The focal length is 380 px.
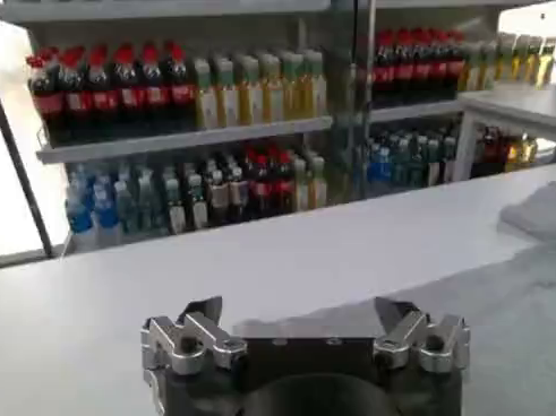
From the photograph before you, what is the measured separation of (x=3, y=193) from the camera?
1.633 metres

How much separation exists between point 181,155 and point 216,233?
1.006 metres

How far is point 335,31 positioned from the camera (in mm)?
1149

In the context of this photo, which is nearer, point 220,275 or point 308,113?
point 220,275

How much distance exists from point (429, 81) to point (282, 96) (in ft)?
1.866

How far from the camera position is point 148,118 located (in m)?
1.116

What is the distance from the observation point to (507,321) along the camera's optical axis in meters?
0.299

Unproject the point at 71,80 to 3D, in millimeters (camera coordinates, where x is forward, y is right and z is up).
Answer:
(1010, -559, 345)

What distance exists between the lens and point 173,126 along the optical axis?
1.142 meters

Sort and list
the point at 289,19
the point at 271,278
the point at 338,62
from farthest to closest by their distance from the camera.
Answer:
the point at 289,19
the point at 338,62
the point at 271,278

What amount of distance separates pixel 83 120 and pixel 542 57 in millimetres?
1682

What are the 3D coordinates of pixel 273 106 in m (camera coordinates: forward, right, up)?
(1.200, -0.015, 0.324)

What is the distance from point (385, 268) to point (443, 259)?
63 millimetres

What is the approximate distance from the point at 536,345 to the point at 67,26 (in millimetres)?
1480

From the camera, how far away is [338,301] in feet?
1.080

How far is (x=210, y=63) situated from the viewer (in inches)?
46.30

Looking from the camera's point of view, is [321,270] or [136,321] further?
[321,270]

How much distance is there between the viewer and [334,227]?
0.447 metres

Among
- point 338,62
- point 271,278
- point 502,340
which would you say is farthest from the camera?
point 338,62

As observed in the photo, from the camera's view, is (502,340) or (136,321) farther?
(136,321)

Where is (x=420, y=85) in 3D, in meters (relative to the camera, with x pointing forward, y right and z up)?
(1.351, 0.515, 0.443)

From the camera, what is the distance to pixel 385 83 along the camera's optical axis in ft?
4.290

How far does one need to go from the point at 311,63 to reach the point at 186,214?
0.642 metres
